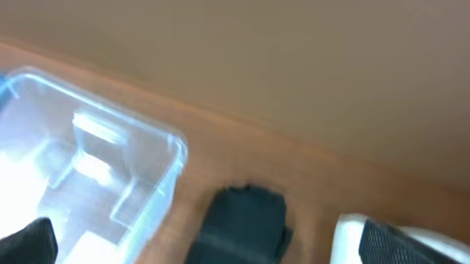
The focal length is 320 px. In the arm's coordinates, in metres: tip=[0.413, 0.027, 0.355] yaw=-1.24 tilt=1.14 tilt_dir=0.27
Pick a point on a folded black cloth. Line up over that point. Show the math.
Folded black cloth: at (238, 237)
Spot straight below the gripper: below the image
Error right in the image ≈ 0.070 m
Error up in the image ≈ 0.119 m
Image right, in the arm's axes = (cos(yaw), sin(yaw)) = (cos(-1.24), sin(-1.24)) = (0.325, -0.946)
Image up, in the arm's axes = (-sin(yaw), cos(yaw)) = (0.946, 0.325)
Move = error right × image right + error up × image up = 0.070 × (0.325, -0.946) + 0.119 × (0.946, 0.325) = (0.135, -0.028) m
New position = tip + move = (0.413, 0.027) + (0.135, -0.028) = (0.548, -0.001) m
Distance to move = √(0.135² + (-0.028)²) = 0.138 m
Lined up to begin with (within 0.02 m)? 0.138 ≥ 0.02, so no
